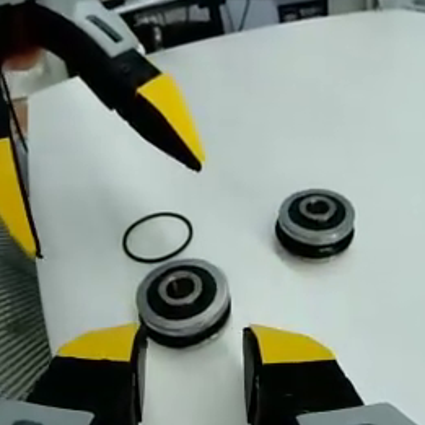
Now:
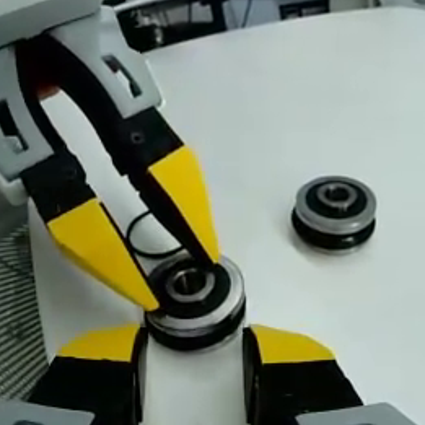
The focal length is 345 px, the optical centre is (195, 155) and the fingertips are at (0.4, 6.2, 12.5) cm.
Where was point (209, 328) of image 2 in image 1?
[197, 328]
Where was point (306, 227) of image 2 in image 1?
[289, 237]
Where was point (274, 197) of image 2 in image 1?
[261, 207]
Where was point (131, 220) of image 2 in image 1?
[127, 227]
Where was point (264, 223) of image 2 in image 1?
[250, 233]
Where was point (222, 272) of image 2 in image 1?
[209, 278]
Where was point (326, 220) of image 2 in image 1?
[307, 232]
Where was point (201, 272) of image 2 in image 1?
[190, 277]
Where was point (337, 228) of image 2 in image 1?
[317, 239]
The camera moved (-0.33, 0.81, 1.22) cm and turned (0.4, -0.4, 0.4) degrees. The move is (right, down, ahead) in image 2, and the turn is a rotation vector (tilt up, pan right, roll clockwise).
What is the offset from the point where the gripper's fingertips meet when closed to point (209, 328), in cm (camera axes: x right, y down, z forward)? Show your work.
Match in image 1: (197, 328)
Lens distortion: too large to triangulate
Estimated depth ≈ 11.3 cm
Right of the camera ≈ 0.5 cm
Down from the camera ≈ 6.2 cm
Offset = (right, down, depth) − fingertips = (0.5, 6.2, 11.3) − (0.4, 6.2, 12.5) = (0.1, 0.0, -1.2) cm
Between the fingers? yes
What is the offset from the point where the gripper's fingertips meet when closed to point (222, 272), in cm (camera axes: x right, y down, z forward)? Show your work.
Match in image 1: (209, 278)
Lens distortion: small
Corrected for the turn = (209, 278) rotated by (-0.4, 0.4, -0.4) degrees = (212, 281)
Parallax in x = 212 − 222 = -10 px
Pixels from centre = 212 − 195 = 17 px
Depth = (focal length × move right − pixels from centre × move ahead) ÷ parallax = (345 × (-0.33) − 17 × 1.22) ÷ (-10) = (-113.85 − 20.74) ÷ (-10) = -134.59 ÷ (-10) = 13.5 cm
Right of the camera ≈ 1.1 cm
Down from the camera ≈ 4.8 cm
Offset = (right, down, depth) − fingertips = (1.1, 4.8, 13.5) − (0.4, 6.2, 12.5) = (0.7, -1.4, 1.0) cm
Between the fingers? maybe
